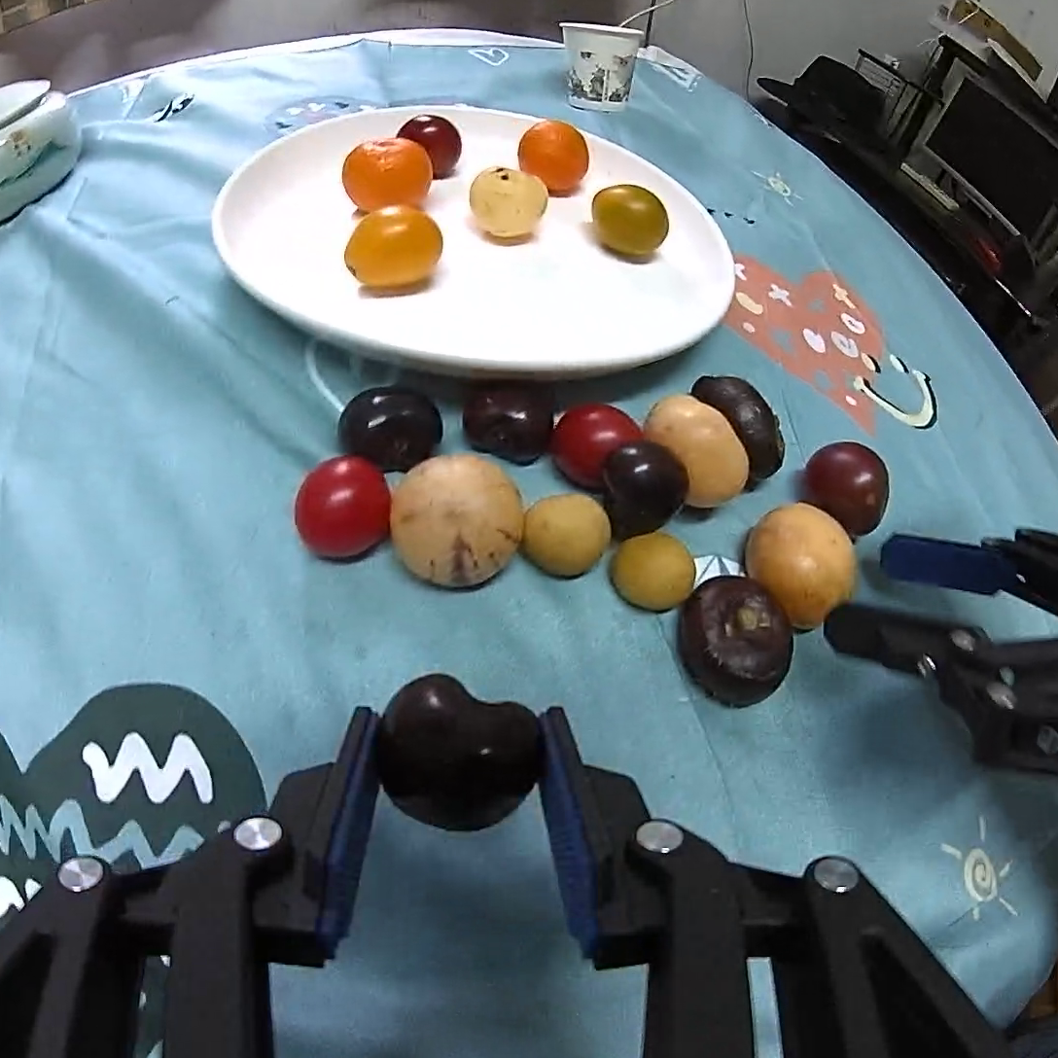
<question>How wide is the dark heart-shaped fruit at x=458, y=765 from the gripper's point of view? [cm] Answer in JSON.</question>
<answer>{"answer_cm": 3.2}</answer>
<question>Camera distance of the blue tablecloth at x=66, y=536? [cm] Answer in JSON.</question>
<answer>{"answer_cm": 18.2}</answer>
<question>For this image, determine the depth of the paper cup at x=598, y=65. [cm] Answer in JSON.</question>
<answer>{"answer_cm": 35.4}</answer>
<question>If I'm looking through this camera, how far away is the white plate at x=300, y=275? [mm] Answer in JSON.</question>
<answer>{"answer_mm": 241}</answer>
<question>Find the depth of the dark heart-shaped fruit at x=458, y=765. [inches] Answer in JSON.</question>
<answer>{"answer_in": 4.0}</answer>
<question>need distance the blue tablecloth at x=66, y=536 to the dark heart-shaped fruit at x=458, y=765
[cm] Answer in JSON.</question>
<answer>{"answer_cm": 16.8}</answer>
